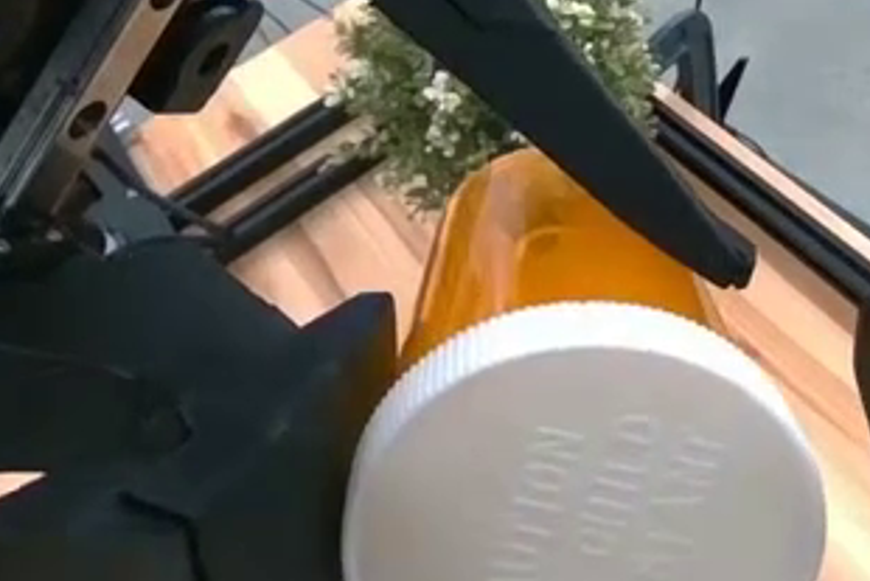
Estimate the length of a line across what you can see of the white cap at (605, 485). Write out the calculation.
Physical size ≈ 4.4 cm
Edge pixels: (349, 485), (823, 485)
Apparent size = 823 - 349 = 474 px
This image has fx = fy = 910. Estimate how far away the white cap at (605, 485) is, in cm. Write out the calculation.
Distance from the camera = focal length · physical size / apparent size = 910 · 4.4 / 474 = 8.4 cm
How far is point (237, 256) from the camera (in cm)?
64.2
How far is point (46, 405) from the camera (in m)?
0.105
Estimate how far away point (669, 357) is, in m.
0.082
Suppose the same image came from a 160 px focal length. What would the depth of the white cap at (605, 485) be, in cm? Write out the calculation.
Distance from the camera = focal length · physical size / apparent size = 160 · 4.4 / 474 = 1.5 cm
